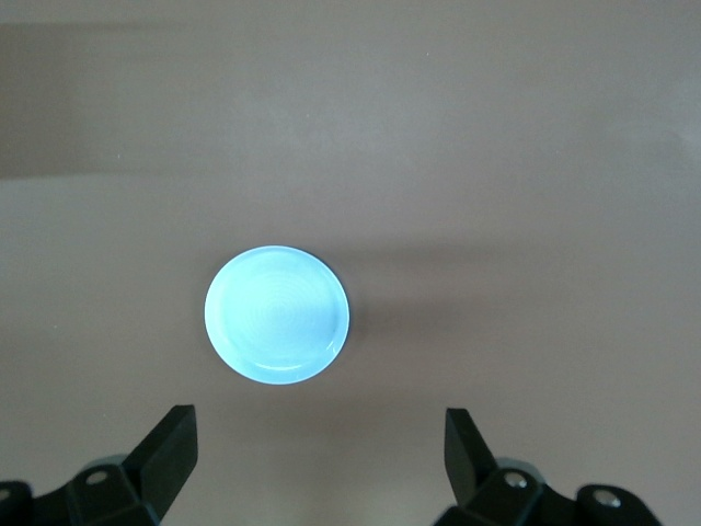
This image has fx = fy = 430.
Input: How broad is the pale blue plate at pixel (276, 306) in inches? Round it.
Output: About 7 inches.
